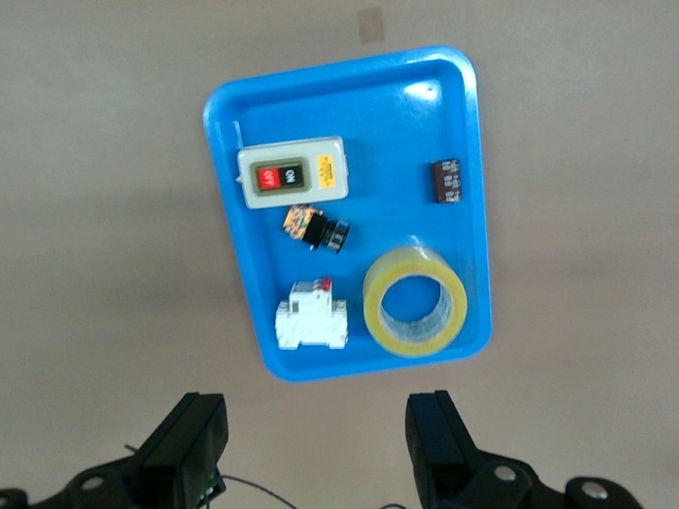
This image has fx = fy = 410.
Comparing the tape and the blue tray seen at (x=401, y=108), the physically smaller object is the tape.
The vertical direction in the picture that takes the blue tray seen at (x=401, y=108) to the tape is down.
